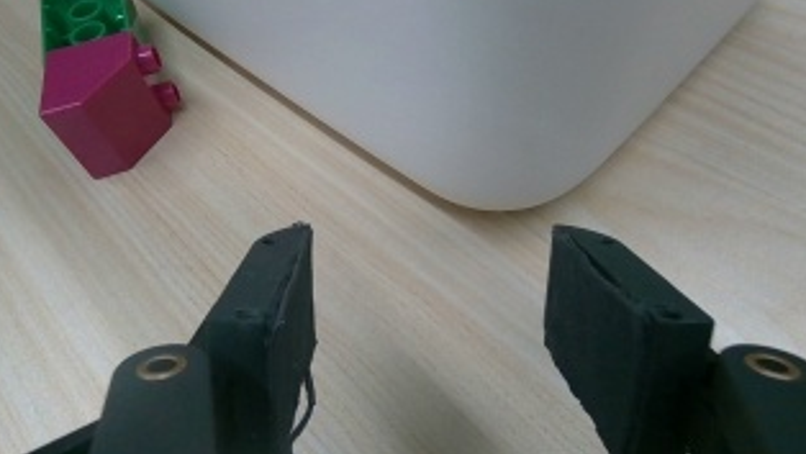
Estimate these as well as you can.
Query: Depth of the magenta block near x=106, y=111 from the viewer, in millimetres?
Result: 176 millimetres
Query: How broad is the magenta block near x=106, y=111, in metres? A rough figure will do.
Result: 0.04 metres
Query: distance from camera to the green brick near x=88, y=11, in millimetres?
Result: 215 millimetres
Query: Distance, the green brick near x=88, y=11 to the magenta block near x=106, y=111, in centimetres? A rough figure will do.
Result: 7 centimetres
